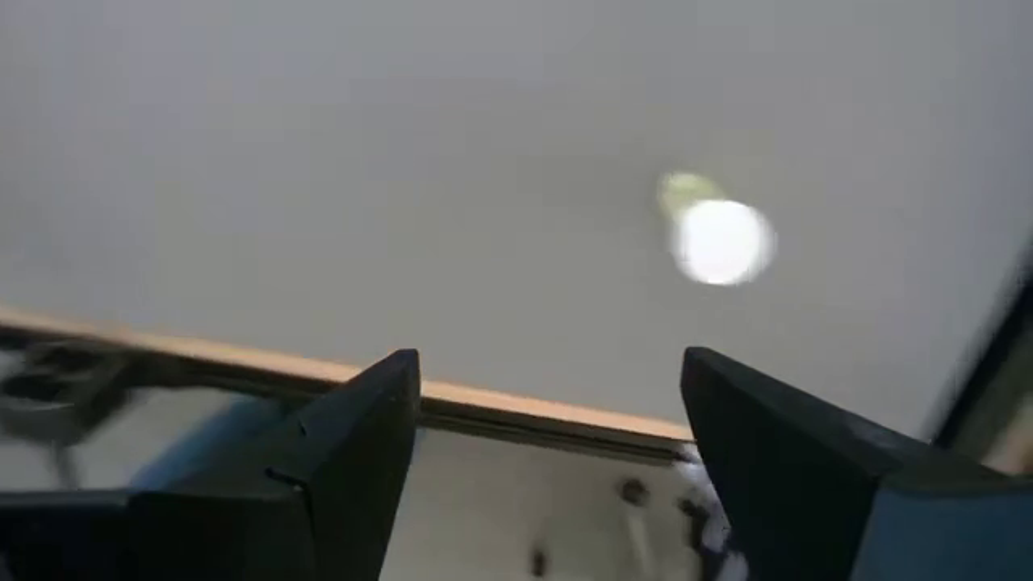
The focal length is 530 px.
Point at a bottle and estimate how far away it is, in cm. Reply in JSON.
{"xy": [720, 239], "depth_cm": 16.0}
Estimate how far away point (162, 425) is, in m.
0.30
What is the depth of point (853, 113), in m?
0.19
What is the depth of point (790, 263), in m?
0.22
